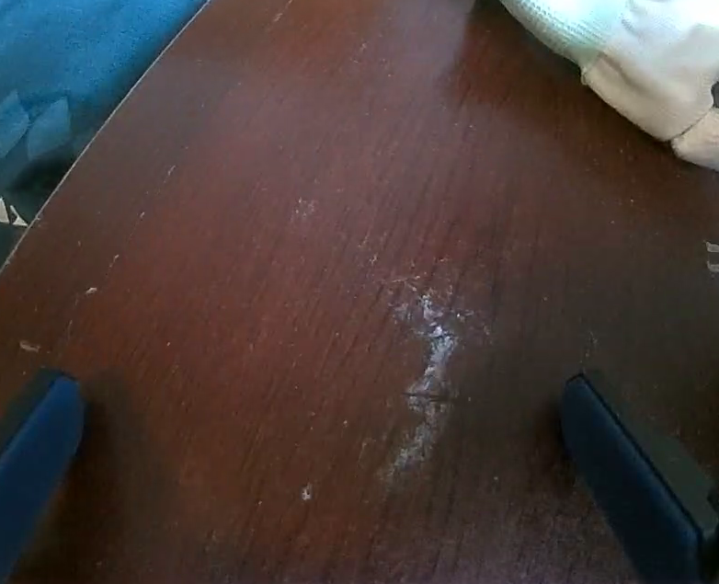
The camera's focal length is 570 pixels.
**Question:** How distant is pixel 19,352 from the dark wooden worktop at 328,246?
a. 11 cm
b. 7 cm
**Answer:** b.

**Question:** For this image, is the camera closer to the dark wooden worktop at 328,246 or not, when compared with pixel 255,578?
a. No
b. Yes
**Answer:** a.

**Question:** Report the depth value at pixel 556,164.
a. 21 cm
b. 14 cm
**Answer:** b.

